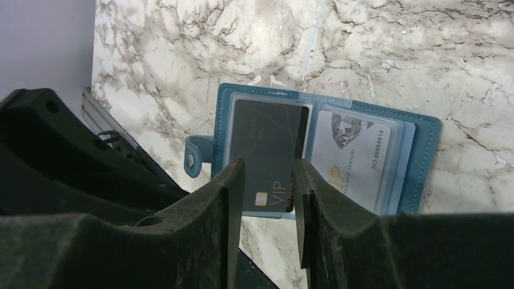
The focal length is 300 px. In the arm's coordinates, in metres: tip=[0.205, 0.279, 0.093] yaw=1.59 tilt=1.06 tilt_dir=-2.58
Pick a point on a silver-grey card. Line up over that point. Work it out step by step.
Silver-grey card: at (352, 160)
Where the gripper would land: (339, 152)
Gap right in the picture: about 0.010 m
Gap up in the picture: about -0.005 m
Picture right, in the arm's axes = (cos(yaw), sin(yaw)) = (cos(1.59), sin(1.59)) = (-0.019, 1.000)
Picture up, in the arm's axes = (-sin(yaw), cos(yaw)) = (-1.000, -0.019)
Move = gap right * picture right + gap up * picture up = 0.010 * (-0.019, 1.000) + (-0.005) * (-1.000, -0.019) = (0.005, 0.010) m
Goal = tip + move = (0.205, 0.279) + (0.005, 0.010) = (0.210, 0.289) m
Distance to move = sqrt(0.005^2 + 0.010^2) = 0.011 m
Lined up already (within 0.02 m)? 0.011 < 0.02, so yes
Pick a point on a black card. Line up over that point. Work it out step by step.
Black card: at (268, 126)
Where the gripper would land: (339, 152)
Gap right in the picture: about -0.045 m
Gap up in the picture: about 0.017 m
Picture right, in the arm's axes = (cos(yaw), sin(yaw)) = (cos(1.59), sin(1.59)) = (-0.019, 1.000)
Picture up, in the arm's axes = (-sin(yaw), cos(yaw)) = (-1.000, -0.019)
Move = gap right * picture right + gap up * picture up = -0.045 * (-0.019, 1.000) + 0.017 * (-1.000, -0.019) = (-0.016, -0.045) m
Goal = tip + move = (0.205, 0.279) + (-0.016, -0.045) = (0.189, 0.234) m
Distance to move = sqrt((-0.016)^2 + (-0.045)^2) = 0.048 m
Lined up already (within 0.02 m)? 0.048 >= 0.02, so no
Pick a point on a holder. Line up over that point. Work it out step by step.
Holder: at (424, 154)
Where the gripper would land: (339, 152)
Gap right in the picture: about 0.052 m
Gap up in the picture: about 0.001 m
Picture right, in the arm's axes = (cos(yaw), sin(yaw)) = (cos(1.59), sin(1.59)) = (-0.019, 1.000)
Picture up, in the arm's axes = (-sin(yaw), cos(yaw)) = (-1.000, -0.019)
Move = gap right * picture right + gap up * picture up = 0.052 * (-0.019, 1.000) + 0.001 * (-1.000, -0.019) = (-0.002, 0.052) m
Goal = tip + move = (0.205, 0.279) + (-0.002, 0.052) = (0.203, 0.331) m
Distance to move = sqrt((-0.002)^2 + 0.052^2) = 0.052 m
Lined up already (within 0.02 m)? 0.052 >= 0.02, so no
